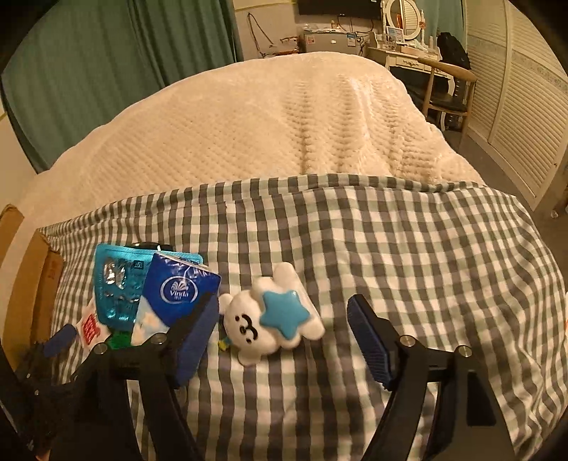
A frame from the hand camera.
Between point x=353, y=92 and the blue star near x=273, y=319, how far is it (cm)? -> Approximately 31.9cm.
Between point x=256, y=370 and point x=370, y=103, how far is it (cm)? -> Approximately 36.0cm.
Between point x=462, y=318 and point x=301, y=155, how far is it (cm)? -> Approximately 23.1cm.
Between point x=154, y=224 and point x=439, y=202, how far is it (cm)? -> Approximately 29.4cm.
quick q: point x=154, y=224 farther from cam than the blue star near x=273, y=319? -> Yes
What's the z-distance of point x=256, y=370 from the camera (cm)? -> It's about 13.4cm away.
